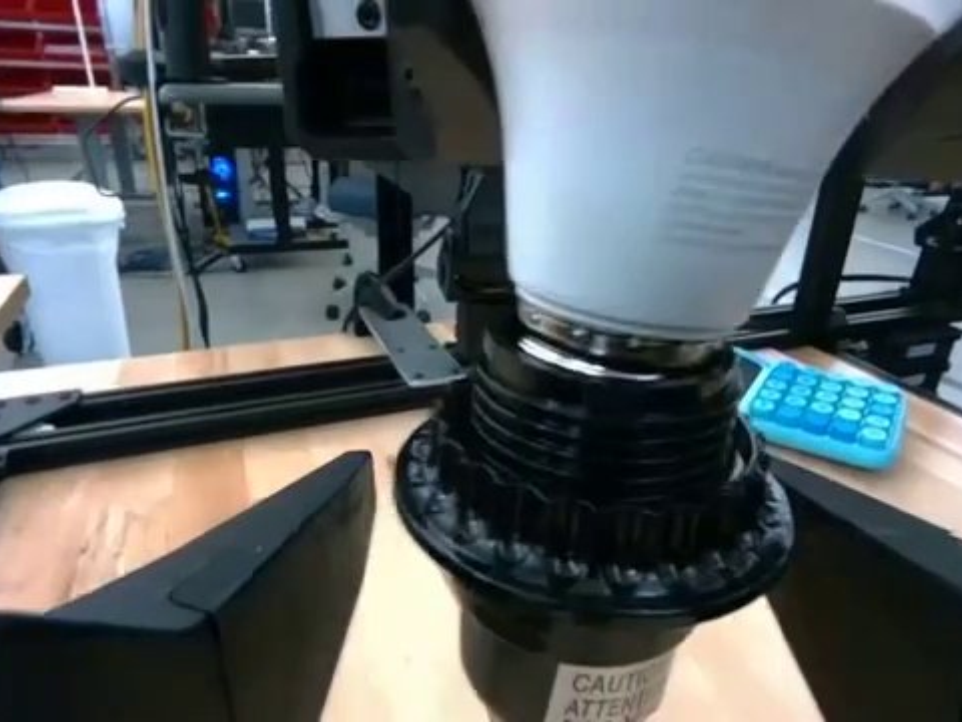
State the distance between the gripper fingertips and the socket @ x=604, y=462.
4.2 cm
